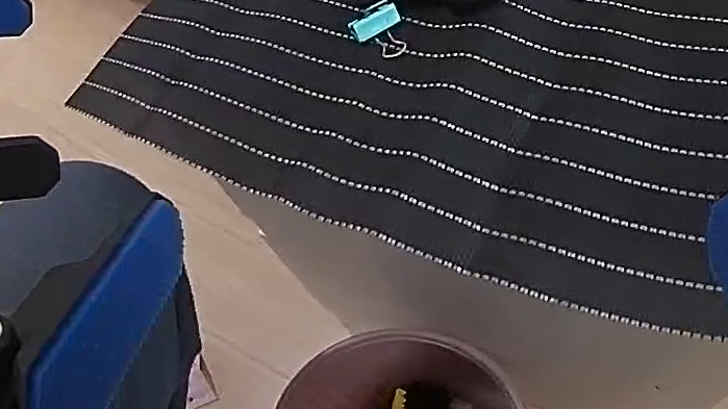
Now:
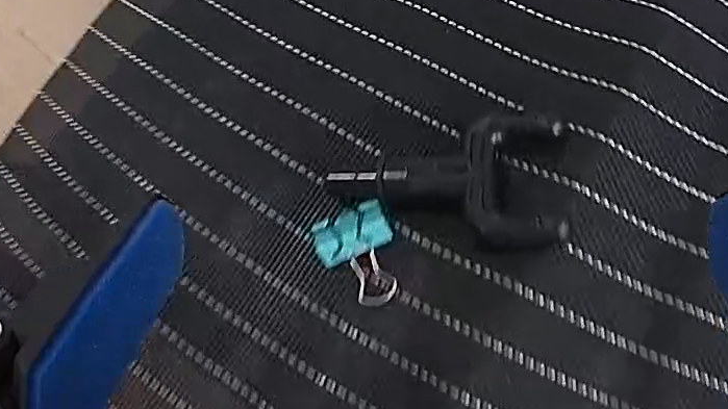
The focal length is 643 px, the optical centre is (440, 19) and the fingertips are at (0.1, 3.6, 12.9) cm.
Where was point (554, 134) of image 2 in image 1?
out of view
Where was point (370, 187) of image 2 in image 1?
out of view
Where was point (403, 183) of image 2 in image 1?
out of view
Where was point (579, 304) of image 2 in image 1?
[525, 32]
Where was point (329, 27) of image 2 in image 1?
out of view
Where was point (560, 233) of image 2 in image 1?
out of view
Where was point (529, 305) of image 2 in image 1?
[492, 36]
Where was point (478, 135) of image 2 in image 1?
out of view
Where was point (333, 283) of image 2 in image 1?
[365, 53]
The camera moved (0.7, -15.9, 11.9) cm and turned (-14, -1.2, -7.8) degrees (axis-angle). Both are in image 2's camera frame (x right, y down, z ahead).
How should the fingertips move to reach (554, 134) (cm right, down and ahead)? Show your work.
In image 1: out of view, so can't triangulate
Depth by eye ≈ 22.0 cm
Right of the camera = (x - centre x) × depth / focal length = (554 - 440) × 22.0 / 643 = 3.9 cm
Down from the camera = (y - centre y) × depth / focal length = (134 - 19) × 22.0 / 643 = 3.9 cm
From the fingertips = (right, down, depth) - fingertips = (3.9, 3.9, 22.0) - (0.1, 3.6, 12.9) = (3.8, 0.3, 9.1) cm
Between the fingers? no
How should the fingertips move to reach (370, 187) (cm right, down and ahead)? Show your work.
In image 1: out of view, so can't triangulate
Depth by eye ≈ 21.4 cm
Right of the camera ≈ -2.4 cm
Down from the camera ≈ 5.8 cm
From the fingertips = (right, down, depth) - fingertips = (-2.4, 5.8, 21.4) - (0.1, 3.6, 12.9) = (-2.5, 2.2, 8.5) cm
Between the fingers? no
